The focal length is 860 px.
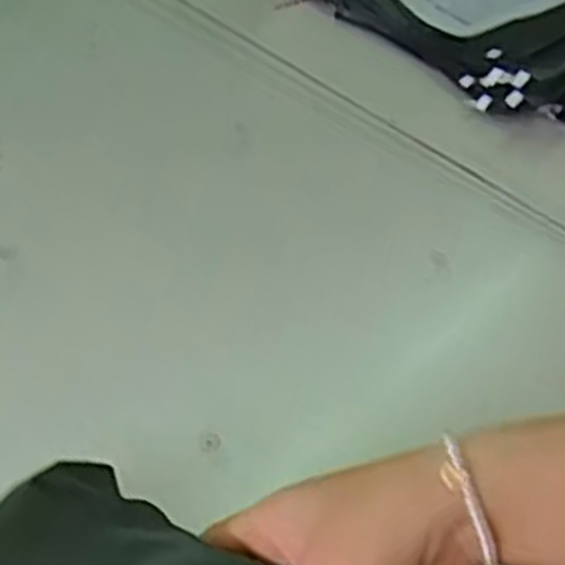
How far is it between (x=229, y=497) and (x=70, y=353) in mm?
183

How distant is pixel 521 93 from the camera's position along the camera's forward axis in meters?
0.773

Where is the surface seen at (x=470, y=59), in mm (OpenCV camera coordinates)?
(182, -215, 819)

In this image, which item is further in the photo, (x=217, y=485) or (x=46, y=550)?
(x=217, y=485)

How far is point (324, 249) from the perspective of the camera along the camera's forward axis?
2.453ft

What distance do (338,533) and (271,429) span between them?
448 millimetres

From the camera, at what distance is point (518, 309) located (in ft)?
2.254

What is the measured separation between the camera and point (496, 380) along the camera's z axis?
0.721m

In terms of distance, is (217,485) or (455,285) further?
(217,485)

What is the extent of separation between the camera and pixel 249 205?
770mm

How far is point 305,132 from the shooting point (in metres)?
0.783

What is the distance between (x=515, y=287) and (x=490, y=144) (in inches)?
5.81

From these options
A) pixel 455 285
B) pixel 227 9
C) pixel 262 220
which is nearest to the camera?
pixel 455 285

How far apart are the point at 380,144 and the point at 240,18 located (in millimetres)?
238

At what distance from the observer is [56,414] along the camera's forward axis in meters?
0.739

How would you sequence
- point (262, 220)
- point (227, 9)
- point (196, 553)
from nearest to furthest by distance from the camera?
point (196, 553), point (262, 220), point (227, 9)

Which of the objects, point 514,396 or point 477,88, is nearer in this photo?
point 514,396

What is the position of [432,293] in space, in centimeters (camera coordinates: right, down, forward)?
(12.3, 0.9, 70.6)

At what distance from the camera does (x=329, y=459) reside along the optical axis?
2.553ft

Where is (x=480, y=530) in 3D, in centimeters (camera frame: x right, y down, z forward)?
(7.4, 9.2, 32.5)

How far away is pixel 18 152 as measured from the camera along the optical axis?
741 millimetres

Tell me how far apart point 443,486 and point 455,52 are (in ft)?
1.988

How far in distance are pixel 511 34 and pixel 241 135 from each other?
317 mm
